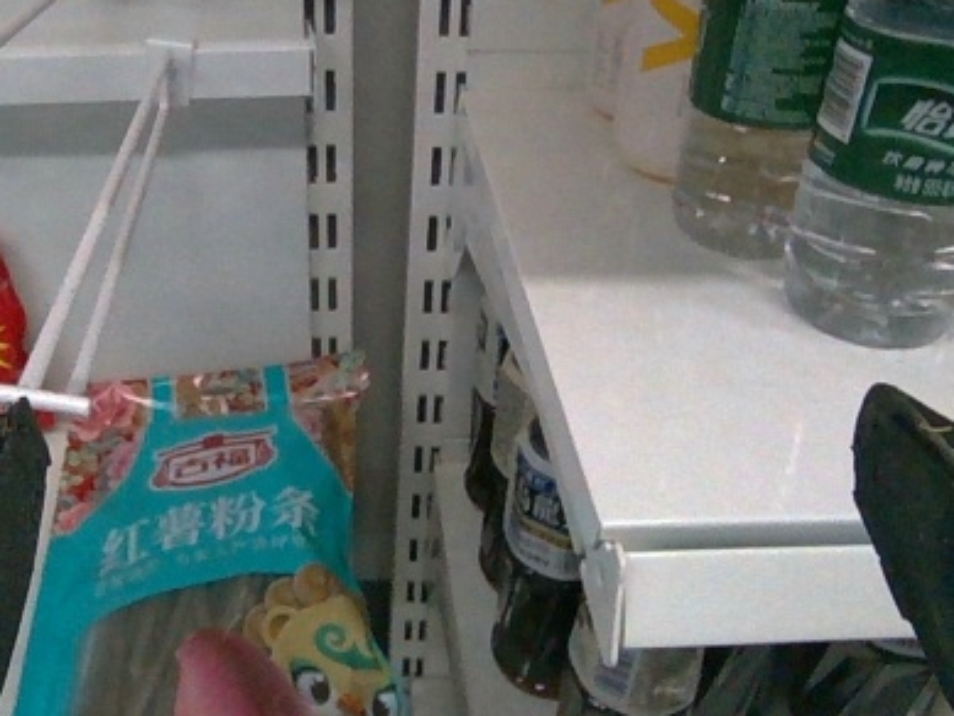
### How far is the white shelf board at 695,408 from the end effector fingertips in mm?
257 mm.

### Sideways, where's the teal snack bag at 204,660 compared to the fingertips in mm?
Left by 82 mm.

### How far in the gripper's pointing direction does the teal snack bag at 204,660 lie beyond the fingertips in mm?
221 mm.

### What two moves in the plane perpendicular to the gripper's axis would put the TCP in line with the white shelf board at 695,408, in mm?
Right by 105 mm; down by 150 mm.

